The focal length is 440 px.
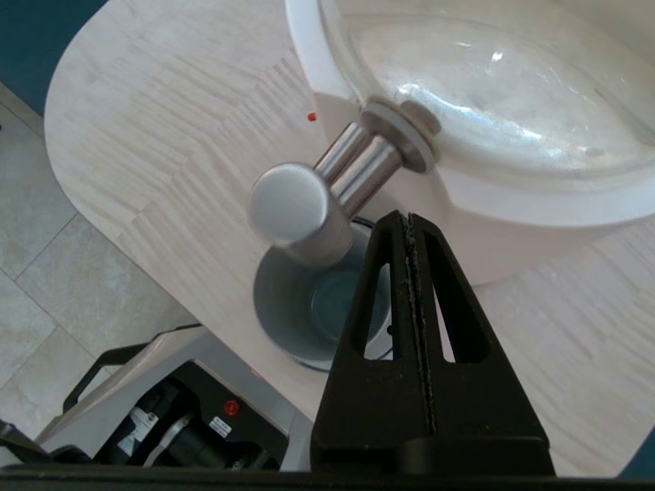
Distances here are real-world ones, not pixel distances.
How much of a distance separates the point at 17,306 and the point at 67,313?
0.501ft

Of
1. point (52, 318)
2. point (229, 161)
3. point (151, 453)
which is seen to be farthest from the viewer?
point (52, 318)

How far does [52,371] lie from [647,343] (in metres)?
1.349

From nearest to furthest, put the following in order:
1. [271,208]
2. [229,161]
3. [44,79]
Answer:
[271,208]
[229,161]
[44,79]

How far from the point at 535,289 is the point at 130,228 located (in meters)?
0.369

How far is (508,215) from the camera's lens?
147 millimetres

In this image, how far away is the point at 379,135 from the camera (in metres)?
0.144

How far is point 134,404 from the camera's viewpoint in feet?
3.078

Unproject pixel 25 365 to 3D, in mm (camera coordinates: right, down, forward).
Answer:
(-807, 321, 1236)

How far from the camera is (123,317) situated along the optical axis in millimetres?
1216

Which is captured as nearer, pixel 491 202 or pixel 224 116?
pixel 491 202

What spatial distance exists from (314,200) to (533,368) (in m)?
0.316

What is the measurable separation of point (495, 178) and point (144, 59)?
0.420 metres

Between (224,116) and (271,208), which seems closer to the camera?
(271,208)

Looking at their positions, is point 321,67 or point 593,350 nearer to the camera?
point 321,67

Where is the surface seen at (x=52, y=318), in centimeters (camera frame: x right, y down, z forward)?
(-74.5, 19.9, 124.8)

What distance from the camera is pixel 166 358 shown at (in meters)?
0.936

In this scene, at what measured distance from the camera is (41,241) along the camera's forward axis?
4.243 ft

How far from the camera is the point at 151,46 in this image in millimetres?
453

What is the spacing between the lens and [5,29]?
2.663 ft

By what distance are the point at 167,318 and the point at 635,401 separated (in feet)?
3.579

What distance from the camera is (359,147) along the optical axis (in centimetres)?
14.4

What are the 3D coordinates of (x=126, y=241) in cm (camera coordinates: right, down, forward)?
(-18.4, -0.4, 42.0)
